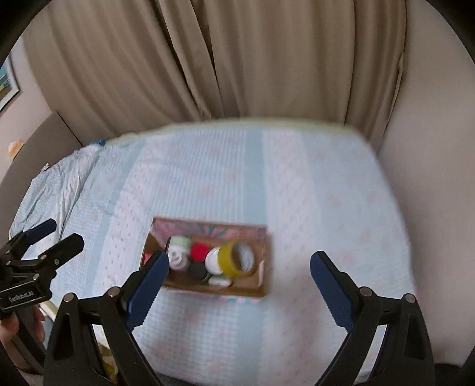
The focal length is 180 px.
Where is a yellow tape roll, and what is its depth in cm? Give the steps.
Location: (236, 259)
Edges: (217, 261), (254, 257)
Size in the image = sqrt((254 - 217)**2 + (261 - 257)**2) = 37 px
Real size ~ 8.4 cm
Depth = focal length * real size / size in the image = 180 * 8.4 / 37 = 40.9 cm
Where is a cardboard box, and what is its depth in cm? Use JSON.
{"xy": [216, 235], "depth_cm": 47.0}
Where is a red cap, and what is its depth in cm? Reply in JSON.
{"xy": [200, 249], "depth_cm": 45.4}
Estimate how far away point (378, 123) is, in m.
0.643
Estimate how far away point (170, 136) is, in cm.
80.7
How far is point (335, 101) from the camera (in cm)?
69.6
